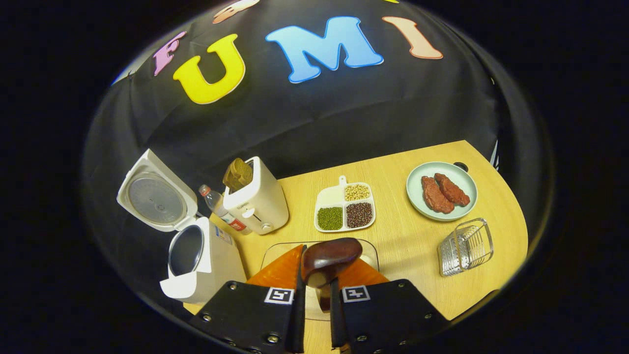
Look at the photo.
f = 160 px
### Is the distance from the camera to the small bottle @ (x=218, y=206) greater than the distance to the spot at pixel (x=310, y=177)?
No.

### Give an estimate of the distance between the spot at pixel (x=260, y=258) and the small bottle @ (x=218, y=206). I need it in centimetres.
19.6

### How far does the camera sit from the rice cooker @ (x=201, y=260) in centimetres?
21.9

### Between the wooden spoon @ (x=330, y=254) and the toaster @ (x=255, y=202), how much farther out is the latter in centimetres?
26.9

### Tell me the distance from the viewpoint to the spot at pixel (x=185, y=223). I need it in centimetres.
32.2

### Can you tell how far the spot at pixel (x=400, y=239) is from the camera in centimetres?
28.5

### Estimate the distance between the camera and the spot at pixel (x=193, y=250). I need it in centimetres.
24.0

